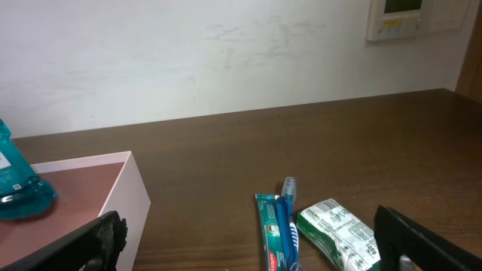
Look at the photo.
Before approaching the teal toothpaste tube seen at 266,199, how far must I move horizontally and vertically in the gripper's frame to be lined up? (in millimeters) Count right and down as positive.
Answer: [36, 144]
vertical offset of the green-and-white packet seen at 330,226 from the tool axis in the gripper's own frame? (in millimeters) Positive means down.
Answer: 123
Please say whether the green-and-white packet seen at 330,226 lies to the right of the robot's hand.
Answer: Yes
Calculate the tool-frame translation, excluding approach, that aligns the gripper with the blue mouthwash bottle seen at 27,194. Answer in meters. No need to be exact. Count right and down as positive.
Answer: [-0.26, 0.12]
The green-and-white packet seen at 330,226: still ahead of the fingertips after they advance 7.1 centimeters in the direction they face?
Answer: Yes
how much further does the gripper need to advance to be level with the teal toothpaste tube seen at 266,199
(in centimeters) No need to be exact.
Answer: 19
